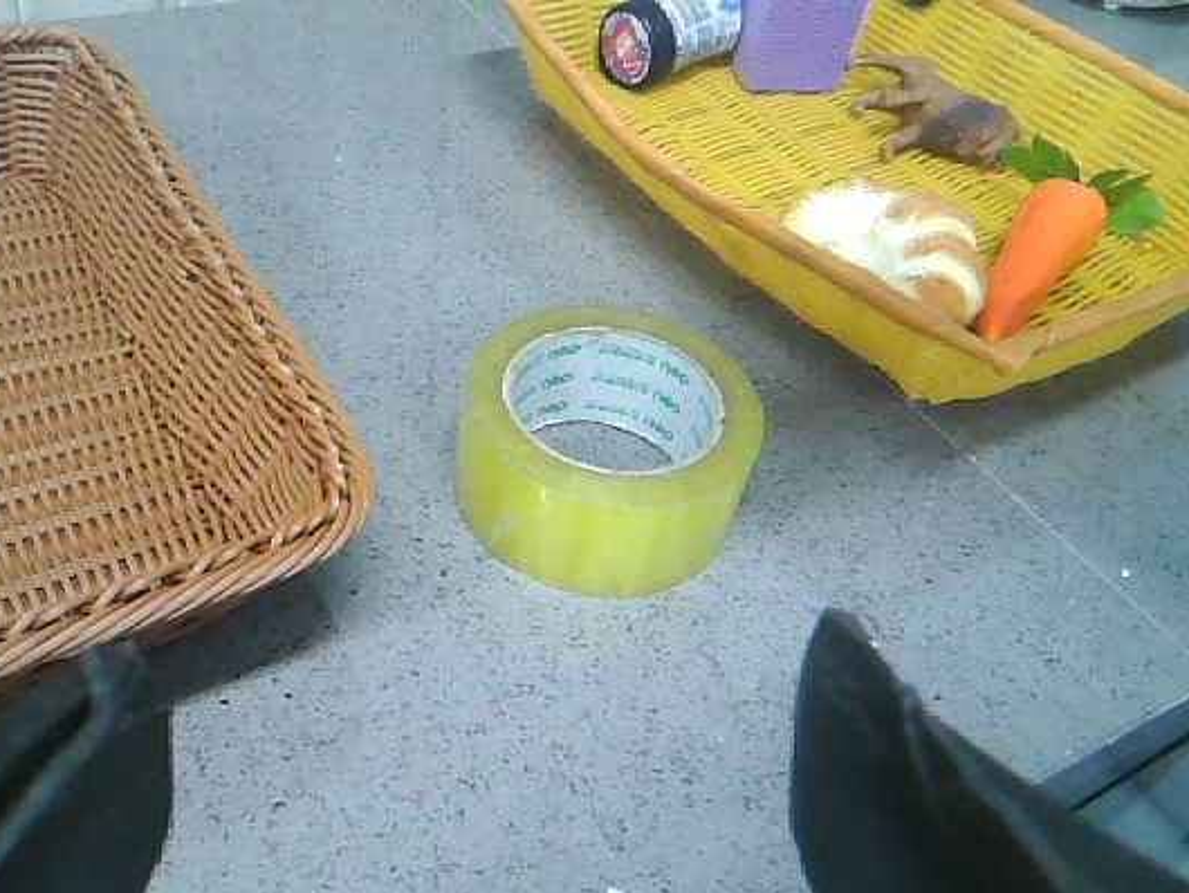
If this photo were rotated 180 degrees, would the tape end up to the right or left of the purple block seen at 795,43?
right
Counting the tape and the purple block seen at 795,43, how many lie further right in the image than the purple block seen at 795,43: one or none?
none
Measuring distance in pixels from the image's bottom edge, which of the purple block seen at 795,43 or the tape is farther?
the purple block
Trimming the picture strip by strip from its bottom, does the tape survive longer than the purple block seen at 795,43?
no
